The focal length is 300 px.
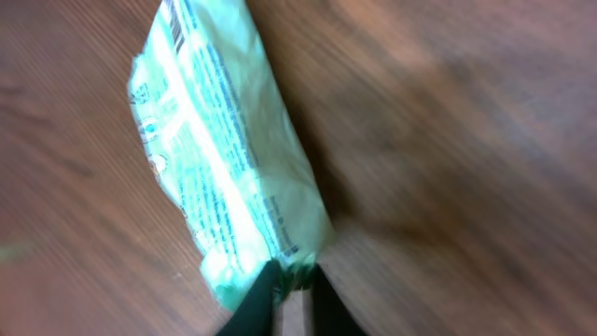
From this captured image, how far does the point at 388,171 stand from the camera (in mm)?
114

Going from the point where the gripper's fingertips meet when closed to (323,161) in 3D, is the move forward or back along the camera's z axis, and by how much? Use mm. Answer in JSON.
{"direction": "forward", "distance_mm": 29}

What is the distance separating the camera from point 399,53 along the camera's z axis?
0.11 metres

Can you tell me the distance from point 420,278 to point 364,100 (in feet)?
0.23

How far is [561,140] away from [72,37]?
238mm

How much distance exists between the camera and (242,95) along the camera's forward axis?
0.09 m

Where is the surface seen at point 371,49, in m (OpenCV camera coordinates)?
(0.028, -0.044, 0.112)

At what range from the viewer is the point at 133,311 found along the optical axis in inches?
6.98

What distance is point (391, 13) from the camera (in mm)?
108

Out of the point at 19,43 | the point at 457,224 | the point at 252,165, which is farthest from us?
the point at 19,43

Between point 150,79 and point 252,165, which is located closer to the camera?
point 252,165

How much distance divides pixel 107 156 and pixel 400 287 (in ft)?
0.55

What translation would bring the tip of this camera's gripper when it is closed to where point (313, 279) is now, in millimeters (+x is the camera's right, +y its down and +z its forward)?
(5, -4, -11)

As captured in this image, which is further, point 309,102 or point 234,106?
point 309,102

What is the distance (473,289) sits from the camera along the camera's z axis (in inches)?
4.21

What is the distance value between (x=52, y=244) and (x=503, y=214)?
0.26 meters

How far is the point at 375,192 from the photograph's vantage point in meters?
0.12

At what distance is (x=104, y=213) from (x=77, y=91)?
0.243 ft

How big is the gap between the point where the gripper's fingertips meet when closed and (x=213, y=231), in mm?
30

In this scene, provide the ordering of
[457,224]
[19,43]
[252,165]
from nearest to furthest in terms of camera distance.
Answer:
[252,165], [457,224], [19,43]

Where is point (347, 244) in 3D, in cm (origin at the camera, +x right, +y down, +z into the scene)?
(2.1, 3.2, 12.3)

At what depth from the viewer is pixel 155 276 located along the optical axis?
0.550 ft

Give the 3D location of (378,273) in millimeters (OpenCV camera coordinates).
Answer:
(33, 42, 120)

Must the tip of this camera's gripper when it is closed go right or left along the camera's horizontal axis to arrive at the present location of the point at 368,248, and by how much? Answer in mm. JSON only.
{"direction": "right", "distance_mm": 29}

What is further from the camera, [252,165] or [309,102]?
[309,102]

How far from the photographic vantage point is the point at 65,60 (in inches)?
7.04

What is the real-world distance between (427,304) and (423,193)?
0.04m
